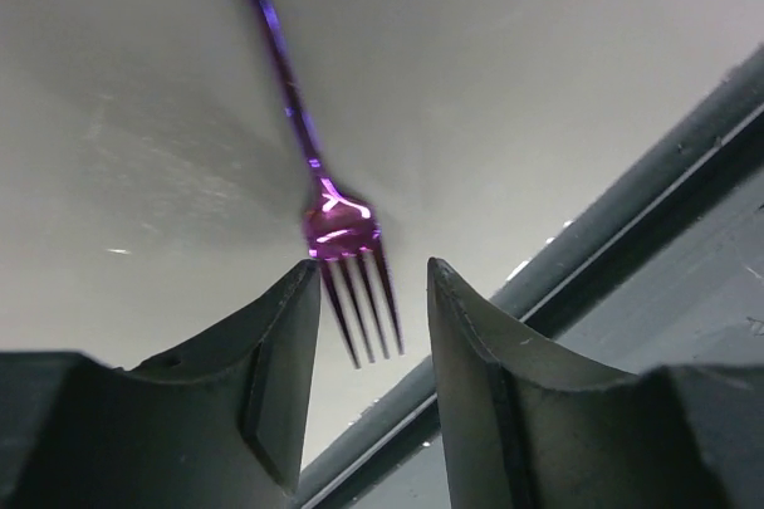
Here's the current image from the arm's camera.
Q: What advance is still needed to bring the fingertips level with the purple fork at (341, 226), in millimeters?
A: 15 millimeters.
